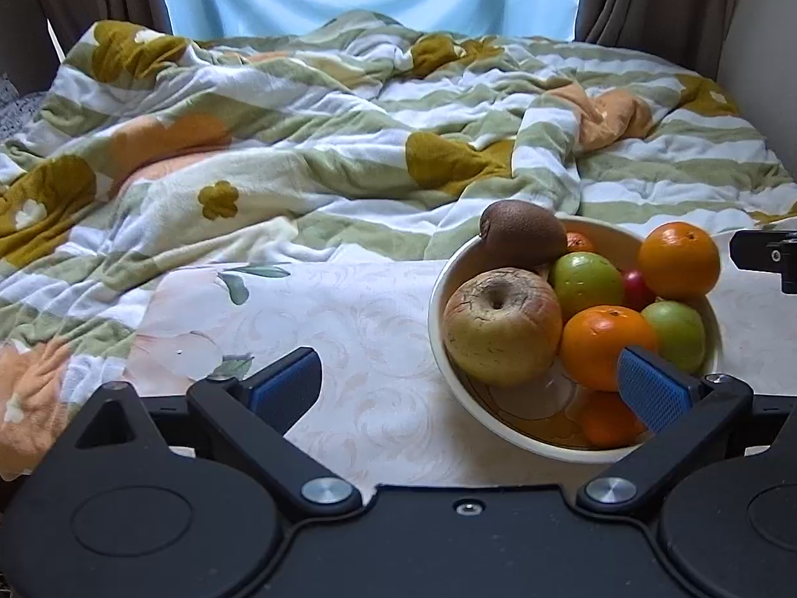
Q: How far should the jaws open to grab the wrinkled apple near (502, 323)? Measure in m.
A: Approx. 0.067 m
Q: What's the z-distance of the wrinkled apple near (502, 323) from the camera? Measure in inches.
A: Approx. 10.0 in
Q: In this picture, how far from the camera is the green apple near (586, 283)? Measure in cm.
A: Approx. 29.5 cm
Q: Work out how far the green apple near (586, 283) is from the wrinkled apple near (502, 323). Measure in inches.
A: Approx. 2.8 in
